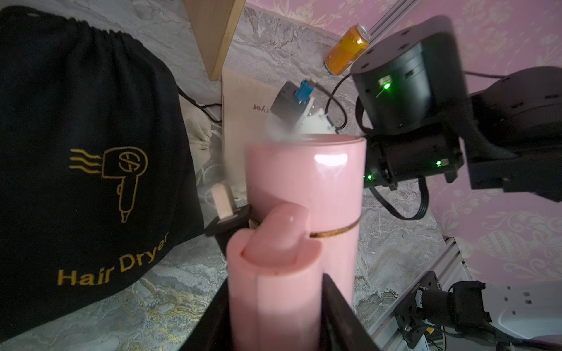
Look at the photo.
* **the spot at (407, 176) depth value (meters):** 0.190
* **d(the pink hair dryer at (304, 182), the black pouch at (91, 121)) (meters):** 0.157
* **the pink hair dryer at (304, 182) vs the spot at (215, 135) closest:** pink hair dryer at (304, 182)
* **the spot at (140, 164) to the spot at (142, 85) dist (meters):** 0.066
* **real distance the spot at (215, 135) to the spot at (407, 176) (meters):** 0.275
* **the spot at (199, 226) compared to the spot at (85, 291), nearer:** spot at (85, 291)
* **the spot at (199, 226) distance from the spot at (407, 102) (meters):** 0.249
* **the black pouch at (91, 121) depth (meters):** 0.138
